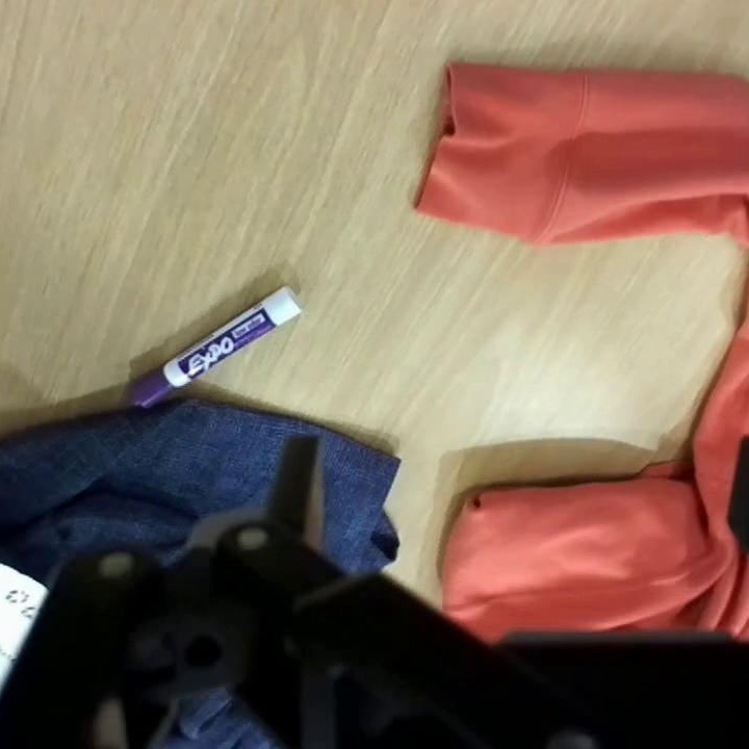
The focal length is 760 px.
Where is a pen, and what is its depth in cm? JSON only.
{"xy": [214, 349], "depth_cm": 44.7}
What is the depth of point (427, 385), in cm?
51.8
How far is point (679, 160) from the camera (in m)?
0.429
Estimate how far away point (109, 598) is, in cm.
10.0
